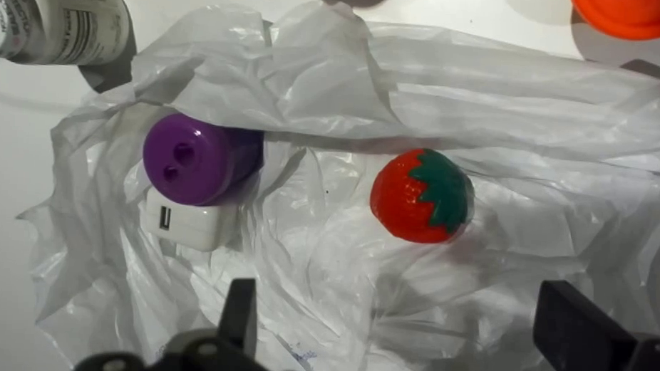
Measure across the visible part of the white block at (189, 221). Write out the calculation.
Physical size ≈ 5.3 cm
Edges: (141, 212), (235, 230)
Apparent size = √((235 - 141)² + (230 - 212)²) = 96 px
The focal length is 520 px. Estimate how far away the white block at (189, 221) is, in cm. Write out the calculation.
Depth = focal length × physical size / apparent size = 520 × 5.3 / 96 = 28.7 cm
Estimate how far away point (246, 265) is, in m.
0.319
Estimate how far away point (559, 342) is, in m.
0.146
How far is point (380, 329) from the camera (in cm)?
30.4
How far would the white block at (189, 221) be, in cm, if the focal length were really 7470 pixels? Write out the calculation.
Depth = focal length × physical size / apparent size = 7470 × 5.3 / 96 = 412.4 cm
